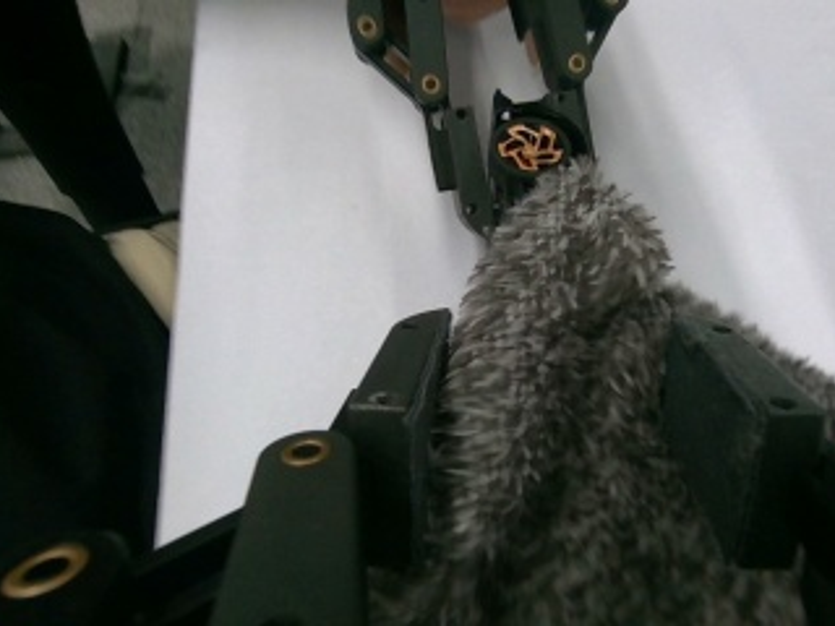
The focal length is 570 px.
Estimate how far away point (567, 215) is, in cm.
11.0
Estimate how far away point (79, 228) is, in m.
0.33
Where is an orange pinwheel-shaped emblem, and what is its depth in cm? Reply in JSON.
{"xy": [528, 149], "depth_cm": 15.5}
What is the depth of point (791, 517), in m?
0.07
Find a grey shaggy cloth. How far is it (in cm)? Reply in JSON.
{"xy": [575, 541], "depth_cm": 8.4}
